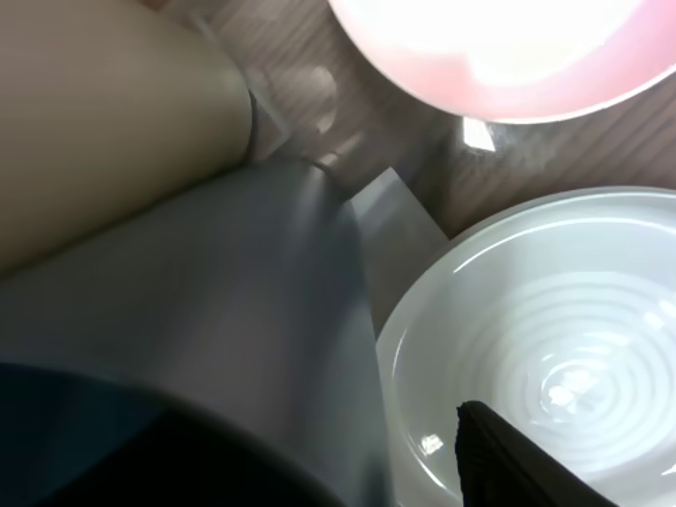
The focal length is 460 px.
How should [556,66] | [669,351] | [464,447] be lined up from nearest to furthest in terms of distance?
1. [464,447]
2. [556,66]
3. [669,351]

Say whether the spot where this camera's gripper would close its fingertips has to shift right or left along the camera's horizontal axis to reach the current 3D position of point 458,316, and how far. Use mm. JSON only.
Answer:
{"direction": "right", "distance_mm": 54}

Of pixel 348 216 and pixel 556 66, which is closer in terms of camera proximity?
pixel 556 66

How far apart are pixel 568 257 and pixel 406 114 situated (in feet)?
0.29

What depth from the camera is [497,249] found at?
184mm

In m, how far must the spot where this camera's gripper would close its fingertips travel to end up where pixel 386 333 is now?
0.10

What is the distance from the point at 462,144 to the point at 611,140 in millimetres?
60

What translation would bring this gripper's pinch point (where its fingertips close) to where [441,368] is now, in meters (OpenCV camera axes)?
(0.049, 0.018, 0.114)

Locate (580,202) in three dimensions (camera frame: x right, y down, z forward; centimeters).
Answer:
(8.8, -1.9, 16.6)

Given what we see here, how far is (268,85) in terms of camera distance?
0.20 metres

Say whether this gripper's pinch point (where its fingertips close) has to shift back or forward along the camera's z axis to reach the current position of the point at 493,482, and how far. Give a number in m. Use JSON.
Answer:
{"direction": "back", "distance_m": 0.021}

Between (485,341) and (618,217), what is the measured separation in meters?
0.07

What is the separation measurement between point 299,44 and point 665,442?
9.43 inches

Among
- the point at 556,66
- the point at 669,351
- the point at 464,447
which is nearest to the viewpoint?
the point at 464,447

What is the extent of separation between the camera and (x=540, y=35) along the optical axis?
169mm

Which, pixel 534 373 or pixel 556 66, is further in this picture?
pixel 534 373

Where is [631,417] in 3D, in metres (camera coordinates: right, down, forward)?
(0.132, 0.074, 0.204)

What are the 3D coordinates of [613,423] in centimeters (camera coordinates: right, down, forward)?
(12.5, 7.7, 20.7)

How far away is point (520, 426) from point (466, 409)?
15.2cm

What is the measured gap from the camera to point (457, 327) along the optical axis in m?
0.20

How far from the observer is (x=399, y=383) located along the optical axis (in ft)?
0.69

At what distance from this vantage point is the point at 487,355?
0.678ft

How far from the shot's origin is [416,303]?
0.628 feet

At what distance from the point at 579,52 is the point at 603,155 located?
1.85 inches

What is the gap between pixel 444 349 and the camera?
20.6 cm

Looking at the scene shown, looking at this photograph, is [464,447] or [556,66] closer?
[464,447]

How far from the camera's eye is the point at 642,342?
0.641 ft
